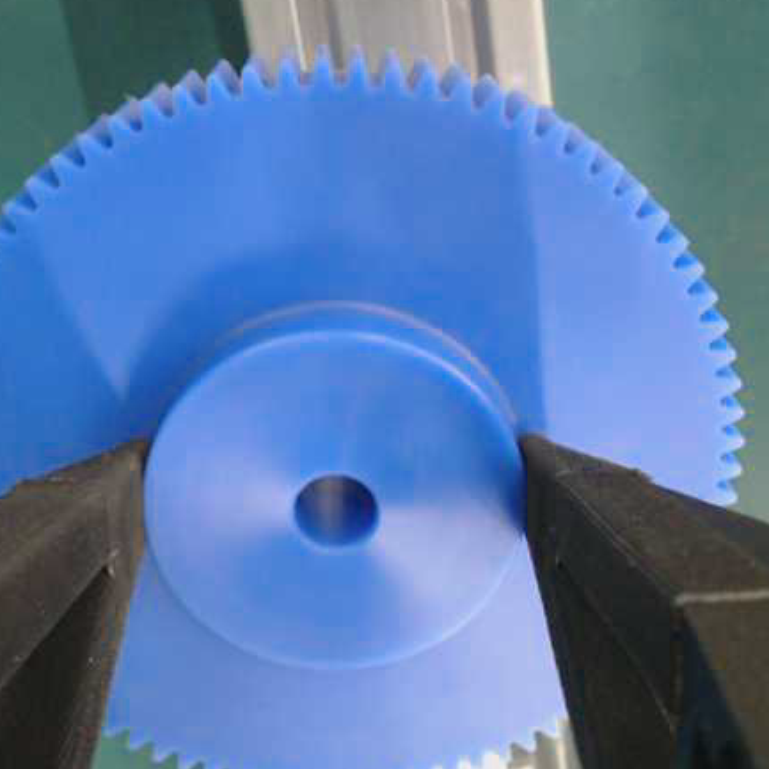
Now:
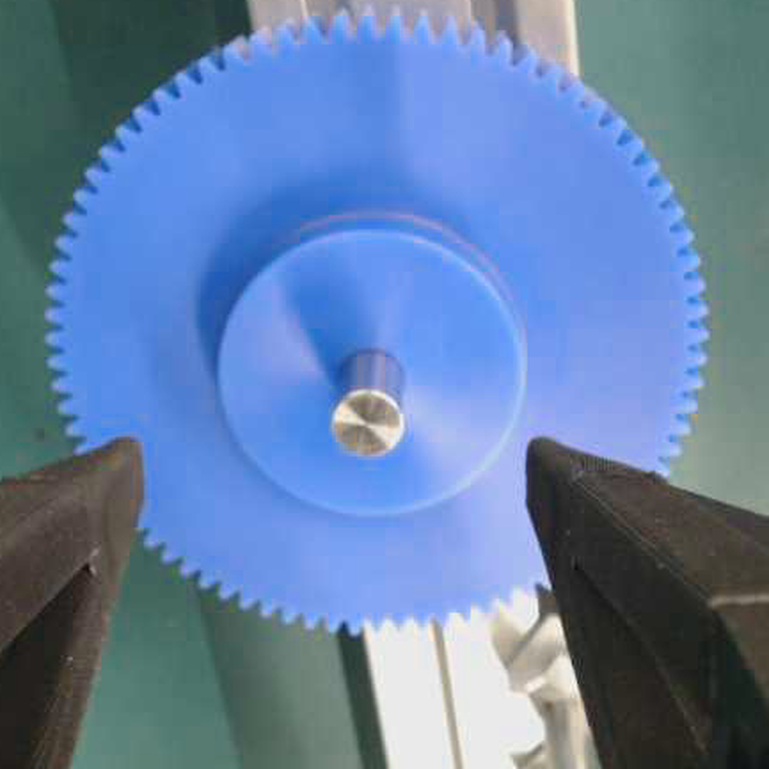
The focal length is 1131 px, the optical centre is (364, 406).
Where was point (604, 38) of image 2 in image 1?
[575, 54]
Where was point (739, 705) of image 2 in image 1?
on the gripper
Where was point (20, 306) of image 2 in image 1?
hidden
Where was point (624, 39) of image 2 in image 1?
[594, 56]
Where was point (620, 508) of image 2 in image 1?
on the gripper
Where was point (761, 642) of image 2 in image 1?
on the gripper
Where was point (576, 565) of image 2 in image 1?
on the gripper
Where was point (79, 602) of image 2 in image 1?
on the gripper
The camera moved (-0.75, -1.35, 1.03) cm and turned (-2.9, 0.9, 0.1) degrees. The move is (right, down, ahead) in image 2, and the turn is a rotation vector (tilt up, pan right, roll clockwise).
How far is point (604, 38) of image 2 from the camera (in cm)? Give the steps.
Match in image 1: (575, 54)
Lens distortion: small
Corrected for the turn = (575, 54) rotated by (2.9, -0.9, -0.1) degrees = (559, -9)
Shift in y = -9 - 38 = -47 px
Pixels from centre = -9 - 406 = -415 px
Depth = (focal length × move down - pixels from centre × move ahead) / shift = (1131 × (-1.35) - (-415) × 1.03) / (-47) = (-1526.85 - (-427.45)) / (-47) = -1099.4 / (-47) = 23.4 cm
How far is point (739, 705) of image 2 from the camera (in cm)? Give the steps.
Match in image 1: it moves with the camera, so can't triangulate
Depth ≈ 9.4 cm
